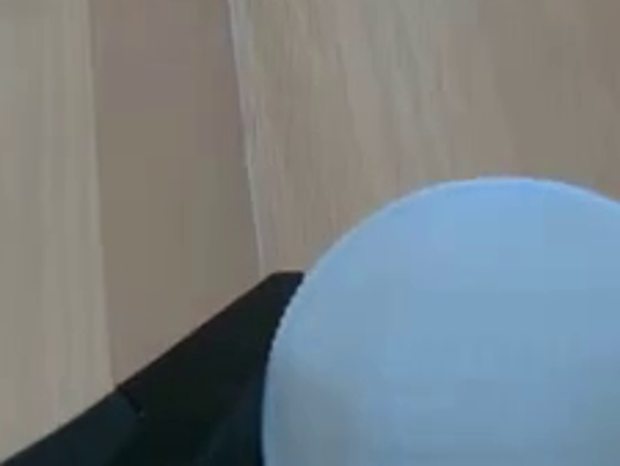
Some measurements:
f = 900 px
[request] How far does the surface at (x=1, y=423) lie from the point of view of this shot?
[reply] 20 cm
[request] Tell me the distance from the viewpoint to the surface at (x=180, y=84).
[reply] 21 cm
[request] At what distance from the camera does the surface at (x=139, y=213) appear?
[reply] 21 cm
[request] The surface at (x=81, y=387) and the surface at (x=172, y=230): distance?
[reply] 4 cm
[request] How far is the surface at (x=304, y=315) to the surface at (x=97, y=357)?
[reply] 13 cm
[request] how far is the surface at (x=180, y=84) from the surface at (x=1, y=423) in real life
[reply] 8 cm
[request] depth from camera for the surface at (x=97, y=357)
[reply] 20 cm
[request] Tell me the distance from the viewpoint to the surface at (x=304, y=315).
[reply] 8 cm
